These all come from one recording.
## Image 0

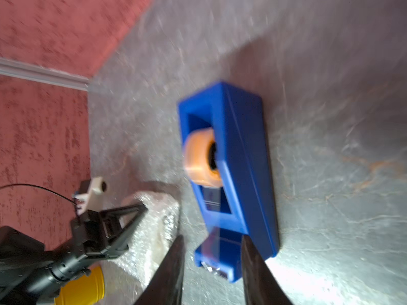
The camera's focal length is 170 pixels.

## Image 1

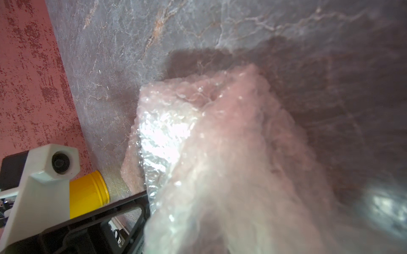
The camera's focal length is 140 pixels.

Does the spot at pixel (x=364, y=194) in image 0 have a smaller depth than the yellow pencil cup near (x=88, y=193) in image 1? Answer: yes
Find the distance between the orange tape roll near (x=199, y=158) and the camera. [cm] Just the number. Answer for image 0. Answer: 13.3
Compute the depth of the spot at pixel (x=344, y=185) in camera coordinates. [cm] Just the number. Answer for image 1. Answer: 6.9
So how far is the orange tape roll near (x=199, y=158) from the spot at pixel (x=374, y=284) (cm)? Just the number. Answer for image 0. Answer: 15.5
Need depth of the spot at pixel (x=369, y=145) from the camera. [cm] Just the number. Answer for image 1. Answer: 6.1
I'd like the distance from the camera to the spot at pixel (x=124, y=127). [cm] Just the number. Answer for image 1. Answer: 21.5
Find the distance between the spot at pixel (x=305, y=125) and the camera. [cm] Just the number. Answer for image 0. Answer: 15.0
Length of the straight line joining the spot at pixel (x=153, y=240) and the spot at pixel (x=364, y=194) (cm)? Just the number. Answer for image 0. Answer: 28.1
